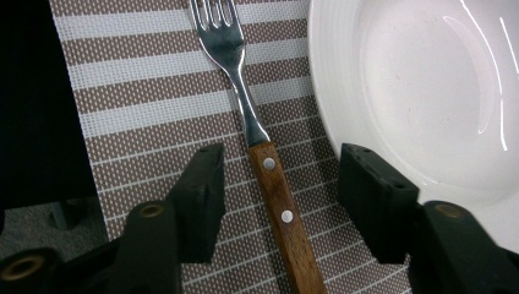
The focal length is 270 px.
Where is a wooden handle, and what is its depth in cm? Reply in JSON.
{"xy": [305, 278], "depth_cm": 12.9}
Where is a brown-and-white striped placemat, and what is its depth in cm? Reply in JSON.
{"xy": [157, 107], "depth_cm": 12.7}
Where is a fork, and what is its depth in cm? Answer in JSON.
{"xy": [218, 28], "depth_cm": 13.7}
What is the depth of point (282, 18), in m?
0.149
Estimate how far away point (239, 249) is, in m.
0.132
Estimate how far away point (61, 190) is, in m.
0.223
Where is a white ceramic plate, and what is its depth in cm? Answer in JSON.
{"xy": [413, 61], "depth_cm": 16.6}
